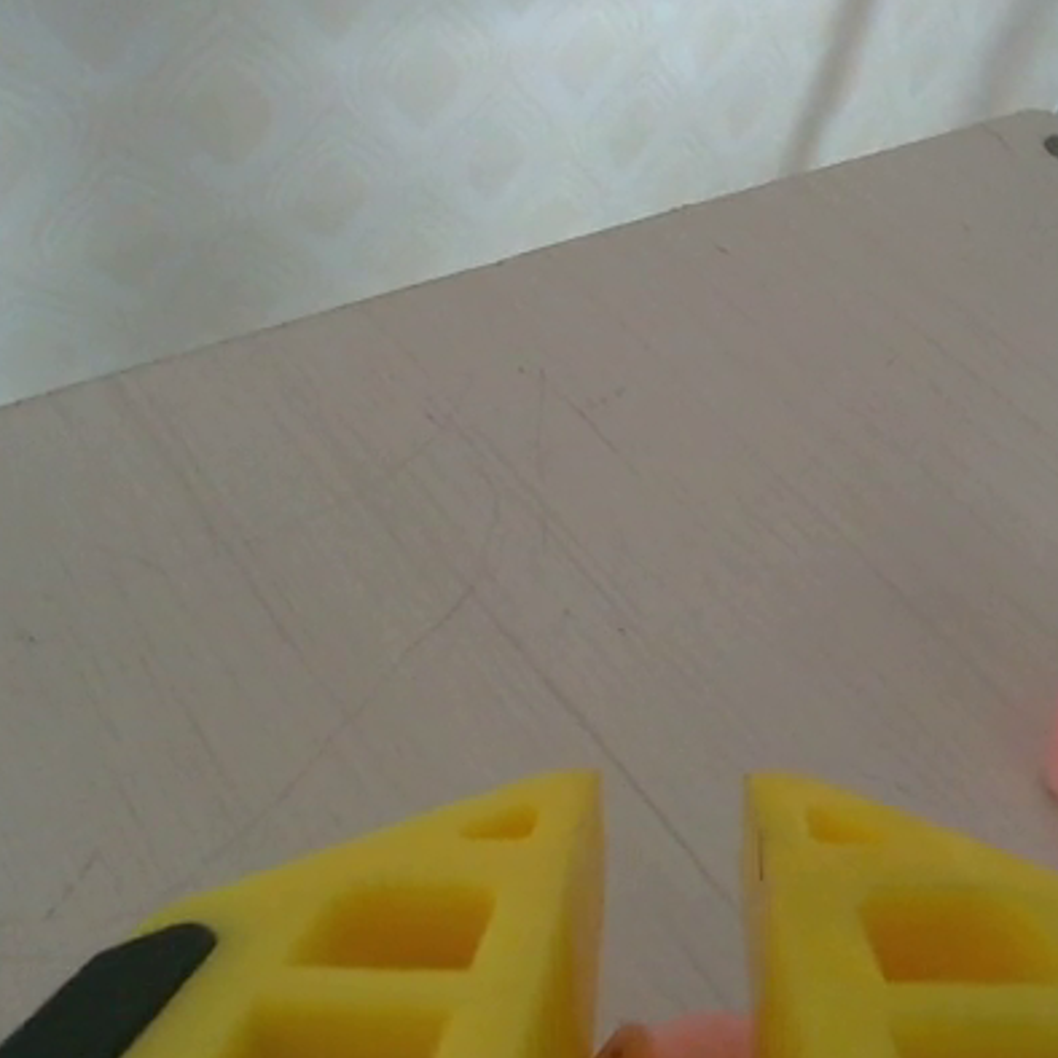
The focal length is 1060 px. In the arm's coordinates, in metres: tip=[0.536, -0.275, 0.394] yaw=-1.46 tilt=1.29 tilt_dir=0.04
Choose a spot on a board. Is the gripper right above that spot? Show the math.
Board: pixel (482, 479)
Where the gripper would land: (613, 952)
Offset right in the image: about -0.024 m
Offset up in the image: about 0.067 m
Image right, in the arm's axes = (cos(yaw), sin(yaw)) = (cos(-1.46), sin(-1.46)) = (0.111, -0.994)
Image up, in the arm's axes = (-sin(yaw), cos(yaw)) = (0.994, 0.111)
Move = offset right * image right + offset up * image up = -0.024 * (0.111, -0.994) + 0.067 * (0.994, 0.111) = (0.064, 0.031) m
Goal = tip + move = (0.536, -0.275) + (0.064, 0.031) = (0.600, -0.244) m
Distance to move = sqrt(0.064^2 + 0.031^2) = 0.071 m
Lined up (within 0.02 m)? 0.071 >= 0.02, so no
